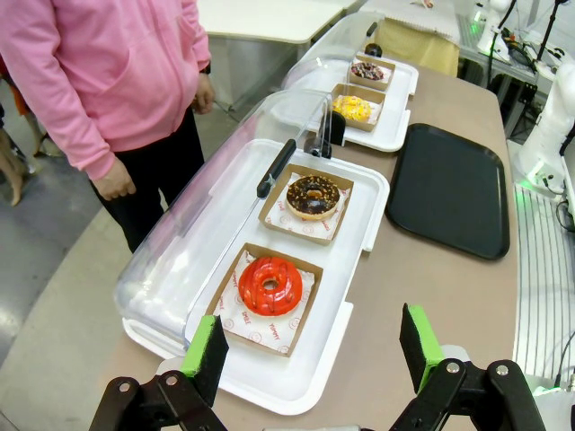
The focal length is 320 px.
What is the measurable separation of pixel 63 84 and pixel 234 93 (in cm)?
197.4

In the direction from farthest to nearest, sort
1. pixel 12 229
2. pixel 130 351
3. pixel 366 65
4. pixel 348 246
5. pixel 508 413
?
1. pixel 12 229
2. pixel 366 65
3. pixel 348 246
4. pixel 130 351
5. pixel 508 413

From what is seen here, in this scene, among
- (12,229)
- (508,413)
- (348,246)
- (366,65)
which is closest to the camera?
(508,413)

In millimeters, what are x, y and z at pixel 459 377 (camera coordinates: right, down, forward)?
(54, 47, 89)

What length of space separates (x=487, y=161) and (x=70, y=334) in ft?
6.02

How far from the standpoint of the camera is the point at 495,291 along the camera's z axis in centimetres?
49.7

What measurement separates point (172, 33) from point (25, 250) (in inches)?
73.19

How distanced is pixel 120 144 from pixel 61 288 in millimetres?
1304

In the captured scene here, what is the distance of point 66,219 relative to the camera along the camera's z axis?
67.43 inches

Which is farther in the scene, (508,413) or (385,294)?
(385,294)

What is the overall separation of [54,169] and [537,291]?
9.271 feet

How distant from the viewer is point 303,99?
0.54 metres

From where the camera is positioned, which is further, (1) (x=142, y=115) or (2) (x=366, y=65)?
(2) (x=366, y=65)

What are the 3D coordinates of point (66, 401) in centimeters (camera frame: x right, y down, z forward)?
(-107.3, 79.7, 110.6)

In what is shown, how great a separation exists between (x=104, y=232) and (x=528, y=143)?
2.05m

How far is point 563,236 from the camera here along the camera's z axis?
73.2cm

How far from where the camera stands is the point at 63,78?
1.414 feet

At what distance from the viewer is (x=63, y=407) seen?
3.573 ft

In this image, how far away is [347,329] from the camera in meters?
0.46

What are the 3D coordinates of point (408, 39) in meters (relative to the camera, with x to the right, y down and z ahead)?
(0.541, -0.912, 1.285)

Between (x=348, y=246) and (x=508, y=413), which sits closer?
(x=508, y=413)

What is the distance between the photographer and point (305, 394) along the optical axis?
1.253ft

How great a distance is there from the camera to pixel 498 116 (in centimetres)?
80.4
